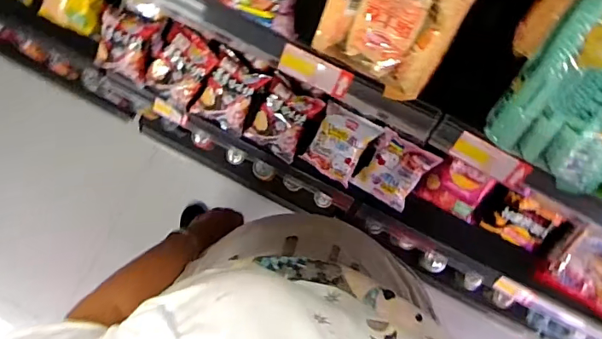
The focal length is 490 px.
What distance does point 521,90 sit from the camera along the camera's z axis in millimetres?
515

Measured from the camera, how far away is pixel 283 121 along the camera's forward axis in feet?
3.573

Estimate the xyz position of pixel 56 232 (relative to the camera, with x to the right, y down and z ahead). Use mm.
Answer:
(-878, 225, 1749)

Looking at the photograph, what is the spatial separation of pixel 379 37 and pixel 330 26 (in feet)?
0.193

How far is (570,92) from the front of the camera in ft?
1.598

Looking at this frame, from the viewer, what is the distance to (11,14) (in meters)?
1.316

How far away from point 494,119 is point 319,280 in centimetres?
27.3

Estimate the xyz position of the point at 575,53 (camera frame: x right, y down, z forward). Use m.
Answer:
(0.266, -0.113, 0.470)

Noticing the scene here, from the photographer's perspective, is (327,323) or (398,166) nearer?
(327,323)

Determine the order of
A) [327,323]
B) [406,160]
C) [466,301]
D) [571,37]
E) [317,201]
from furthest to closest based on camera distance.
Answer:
1. [466,301]
2. [317,201]
3. [406,160]
4. [571,37]
5. [327,323]

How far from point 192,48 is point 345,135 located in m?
0.393

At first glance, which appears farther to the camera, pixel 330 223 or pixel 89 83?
pixel 89 83

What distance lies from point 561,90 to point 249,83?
0.705 metres

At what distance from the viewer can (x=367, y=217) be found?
1.324 meters

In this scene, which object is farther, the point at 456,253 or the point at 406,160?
the point at 456,253

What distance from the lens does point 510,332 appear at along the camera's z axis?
1.573 meters

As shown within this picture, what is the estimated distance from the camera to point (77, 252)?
1.734m

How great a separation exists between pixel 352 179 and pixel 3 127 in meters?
1.322

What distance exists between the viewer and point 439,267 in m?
1.340

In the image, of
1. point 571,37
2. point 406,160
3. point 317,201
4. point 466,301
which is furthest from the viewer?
point 466,301

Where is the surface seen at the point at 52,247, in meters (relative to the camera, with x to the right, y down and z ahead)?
(-0.887, 0.278, 1.737)

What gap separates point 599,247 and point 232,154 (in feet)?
3.045

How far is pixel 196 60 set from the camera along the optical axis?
3.556ft
